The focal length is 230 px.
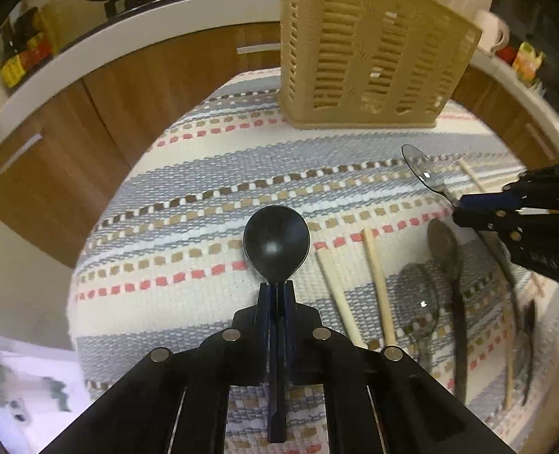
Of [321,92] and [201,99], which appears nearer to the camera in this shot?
[321,92]

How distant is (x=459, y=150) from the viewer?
195 millimetres

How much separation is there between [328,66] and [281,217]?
11.7 cm

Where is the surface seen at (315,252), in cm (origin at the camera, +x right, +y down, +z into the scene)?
(2.2, 1.6, 14.1)

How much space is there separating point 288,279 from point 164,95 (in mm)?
323

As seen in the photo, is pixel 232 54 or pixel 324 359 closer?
pixel 324 359

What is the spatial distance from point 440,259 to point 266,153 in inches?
6.15

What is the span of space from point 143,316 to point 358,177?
0.181m

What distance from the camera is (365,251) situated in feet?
0.465

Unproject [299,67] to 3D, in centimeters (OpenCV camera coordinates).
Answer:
(1.5, -11.7, 13.9)

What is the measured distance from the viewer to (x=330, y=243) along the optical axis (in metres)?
0.144

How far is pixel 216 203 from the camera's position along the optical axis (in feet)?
0.509

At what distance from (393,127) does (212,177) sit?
0.180m

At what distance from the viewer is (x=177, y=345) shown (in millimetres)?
114

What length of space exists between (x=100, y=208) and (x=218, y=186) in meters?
0.412

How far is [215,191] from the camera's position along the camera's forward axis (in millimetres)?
159

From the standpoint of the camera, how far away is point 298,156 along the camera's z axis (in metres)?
0.175

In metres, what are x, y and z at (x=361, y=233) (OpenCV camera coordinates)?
(0.054, 0.004, 0.147)

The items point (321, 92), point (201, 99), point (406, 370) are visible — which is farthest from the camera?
point (201, 99)

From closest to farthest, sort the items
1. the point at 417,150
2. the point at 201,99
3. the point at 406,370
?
the point at 406,370, the point at 417,150, the point at 201,99

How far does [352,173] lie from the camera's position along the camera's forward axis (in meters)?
0.169

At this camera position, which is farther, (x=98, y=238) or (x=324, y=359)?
(x=98, y=238)

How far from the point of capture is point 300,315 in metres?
0.091
